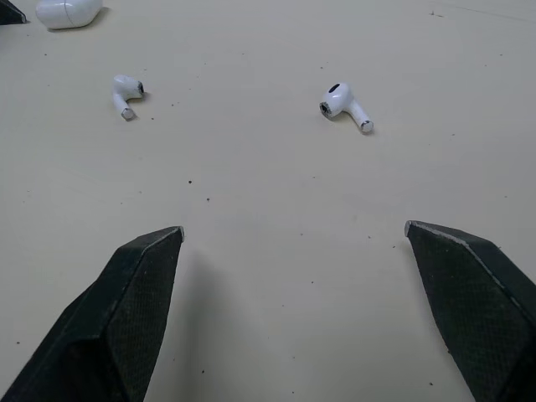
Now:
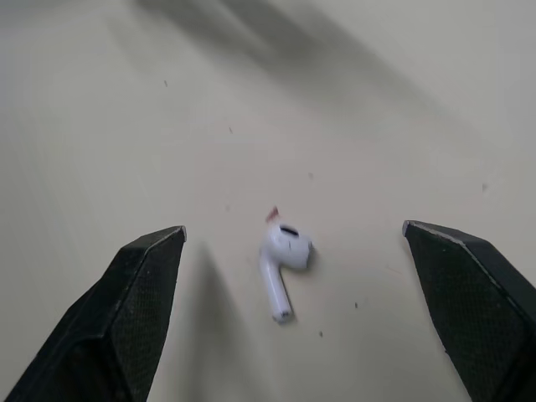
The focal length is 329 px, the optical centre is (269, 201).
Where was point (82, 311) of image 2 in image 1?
on the gripper
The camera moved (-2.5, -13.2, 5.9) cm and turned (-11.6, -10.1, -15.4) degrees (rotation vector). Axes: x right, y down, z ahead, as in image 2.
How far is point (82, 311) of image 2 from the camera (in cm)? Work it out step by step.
Same point in image 1: it moves with the camera, so can't triangulate
Depth: about 6.1 cm
